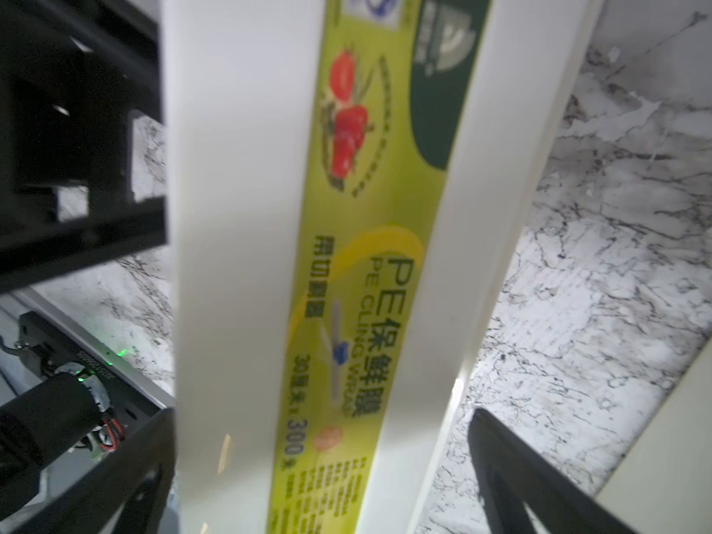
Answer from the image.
Input: Distance, pixel (528, 270) to pixel (613, 28)?
[A] 0.10 m [B] 0.06 m [C] 0.03 m
Output: A
Input: I need to know: is pixel (611, 457) over 0.091 m from the camera?
[A] Yes [B] No
Output: A
Input: how far between pixel (133, 380) and pixel (667, 144)
[A] 0.04 m [B] 0.19 m [C] 0.41 m [D] 0.09 m
Output: C
Input: is pixel (528, 270) further away than 0.1 m from cam
[A] Yes [B] No
Output: A
Input: Estimate the camera's range to pixel (552, 431).
[A] 0.33 m [B] 0.19 m [C] 0.57 m
Output: B
Input: which one closer to camera, pixel (667, 144) or pixel (133, 380)?
[A] pixel (133, 380) [B] pixel (667, 144)
Output: B
Input: Pixel (84, 324) or pixel (613, 28): which one is farther away from the camera?
[A] pixel (84, 324) [B] pixel (613, 28)
Output: A
